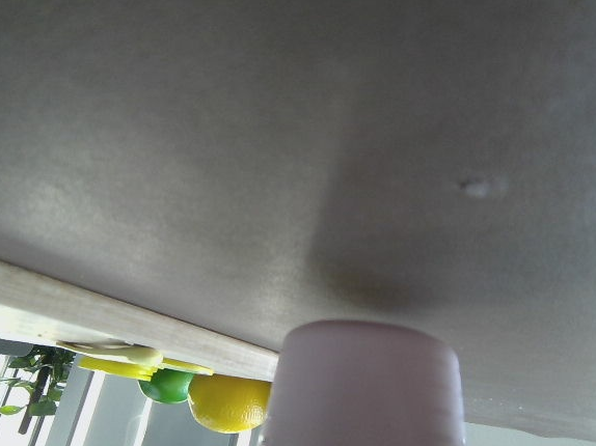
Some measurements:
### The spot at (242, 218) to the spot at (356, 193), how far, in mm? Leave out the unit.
32

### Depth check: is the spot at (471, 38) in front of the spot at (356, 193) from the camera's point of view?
Yes.

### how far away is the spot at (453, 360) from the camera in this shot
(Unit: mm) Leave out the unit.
152

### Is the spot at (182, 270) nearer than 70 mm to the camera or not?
No.

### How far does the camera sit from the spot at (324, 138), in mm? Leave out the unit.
71

